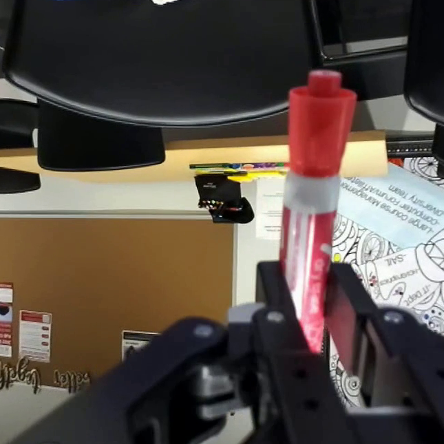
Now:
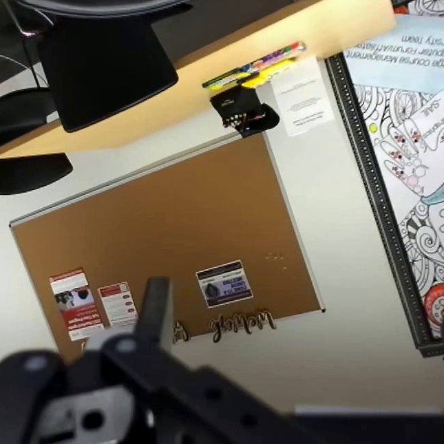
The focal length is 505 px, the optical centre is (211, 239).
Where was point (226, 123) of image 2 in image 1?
[202, 204]
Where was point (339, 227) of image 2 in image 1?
hidden
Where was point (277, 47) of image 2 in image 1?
[270, 160]
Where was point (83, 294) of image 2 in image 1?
[3, 310]
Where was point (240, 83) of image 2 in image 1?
[227, 175]
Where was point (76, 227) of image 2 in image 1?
[23, 242]
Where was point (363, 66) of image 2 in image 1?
[346, 197]
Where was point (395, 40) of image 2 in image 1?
[382, 186]
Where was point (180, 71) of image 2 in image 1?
[169, 152]
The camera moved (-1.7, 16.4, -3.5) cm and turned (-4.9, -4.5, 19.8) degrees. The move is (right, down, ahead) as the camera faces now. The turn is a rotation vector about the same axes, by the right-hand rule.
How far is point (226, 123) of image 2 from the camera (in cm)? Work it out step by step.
Match in image 1: (202, 204)
Lens distortion: small
Without the rotation = (202, 204) rotated by (4.9, 4.5, -19.8) degrees = (222, 159)
Shift in y = 159 - 123 = 36 px
Pixels from centre = 159 - 239 = -80 px
Depth = (focal length * move down - pixels from centre * move ahead) / shift = (505 * 16.4 - (-80) * (-3.5)) / 36 = (8282 - 280) / 36 = 8002 / 36 = 222.3 cm
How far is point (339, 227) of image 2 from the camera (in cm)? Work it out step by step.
Match in image 1: hidden, so can't triangulate
Depth by eye: about 234.8 cm
